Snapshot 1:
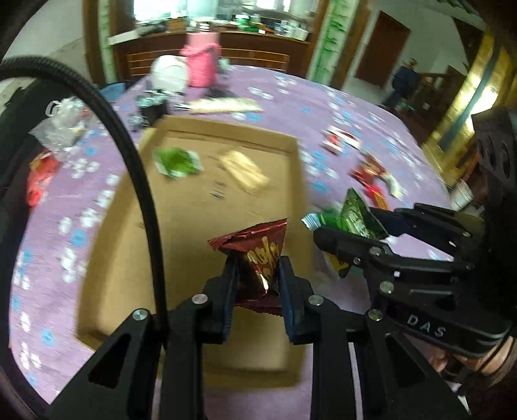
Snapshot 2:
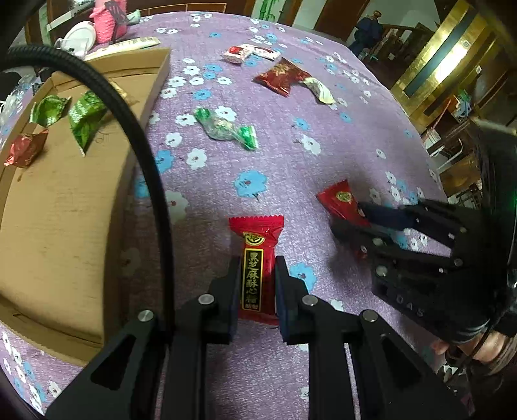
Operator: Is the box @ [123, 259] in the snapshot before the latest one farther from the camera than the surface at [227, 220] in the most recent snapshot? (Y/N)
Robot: Y
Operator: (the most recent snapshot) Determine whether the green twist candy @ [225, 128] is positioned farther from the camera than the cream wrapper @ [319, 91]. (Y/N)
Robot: N
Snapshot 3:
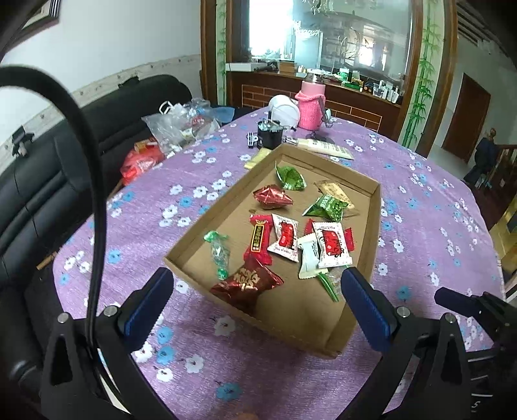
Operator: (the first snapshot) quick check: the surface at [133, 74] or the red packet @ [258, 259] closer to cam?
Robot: the red packet @ [258, 259]
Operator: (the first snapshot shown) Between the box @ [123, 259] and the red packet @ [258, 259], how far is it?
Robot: 15.8 cm
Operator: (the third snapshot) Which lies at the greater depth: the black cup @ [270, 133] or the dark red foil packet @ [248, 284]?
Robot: the black cup
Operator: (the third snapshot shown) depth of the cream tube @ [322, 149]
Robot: 42.4 cm
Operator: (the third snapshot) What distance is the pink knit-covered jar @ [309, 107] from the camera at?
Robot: 47.6 cm
